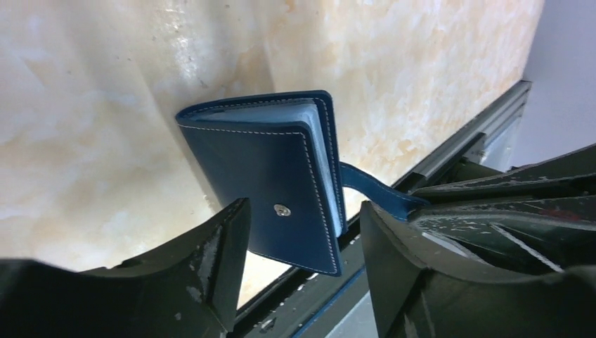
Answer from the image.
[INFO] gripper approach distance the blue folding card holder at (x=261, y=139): 14 mm
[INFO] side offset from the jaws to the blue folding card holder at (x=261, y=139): 18 mm left
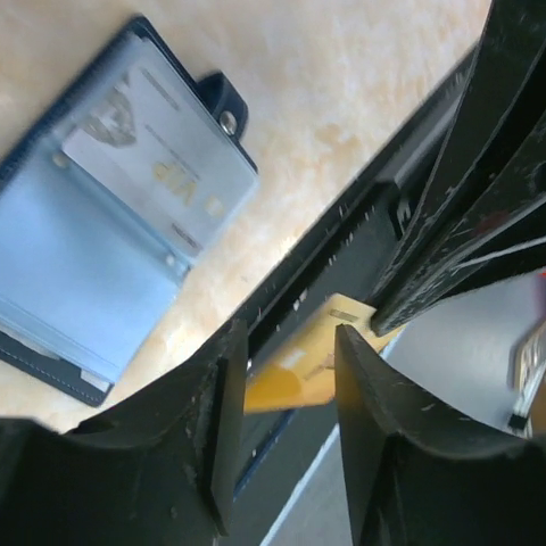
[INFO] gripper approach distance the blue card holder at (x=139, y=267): 73 mm
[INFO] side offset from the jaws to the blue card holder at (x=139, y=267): 71 mm left
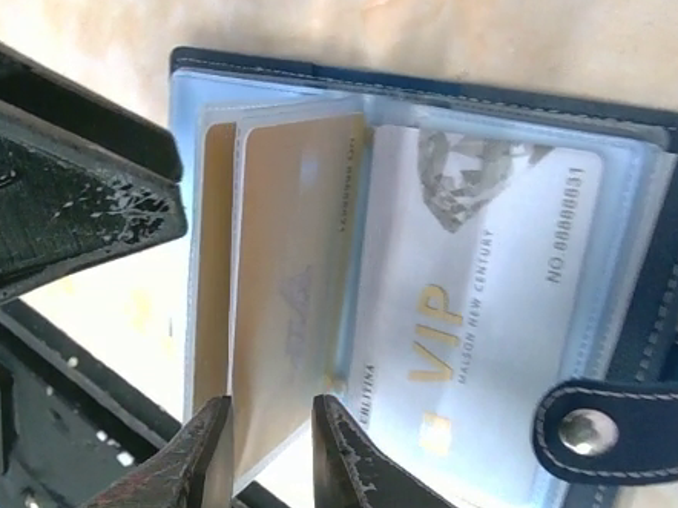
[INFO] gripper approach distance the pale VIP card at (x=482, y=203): 35 mm
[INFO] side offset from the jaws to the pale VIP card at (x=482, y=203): 47 mm right
